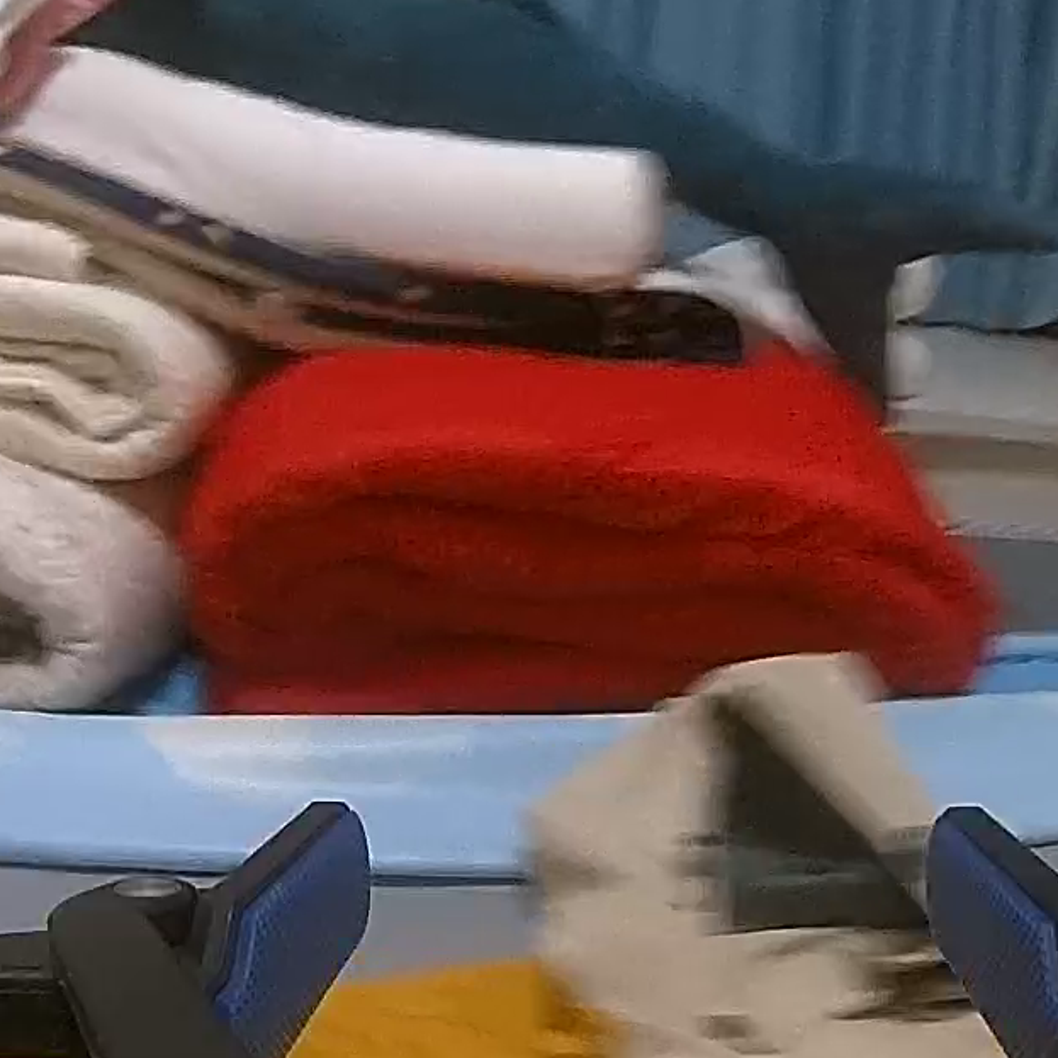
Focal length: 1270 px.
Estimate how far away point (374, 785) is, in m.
0.723
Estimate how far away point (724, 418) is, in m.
0.835
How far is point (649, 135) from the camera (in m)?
0.963
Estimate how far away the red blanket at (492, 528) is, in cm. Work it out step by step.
Real size ≈ 50.8 cm
Edges: (184, 530), (944, 526)
Size in the image = √((944 − 184)² + (530 − 526)²) = 760 px
Depth = focal length × real size ÷ size in the image = 1270 × 50.8 ÷ 760 = 84.9 cm
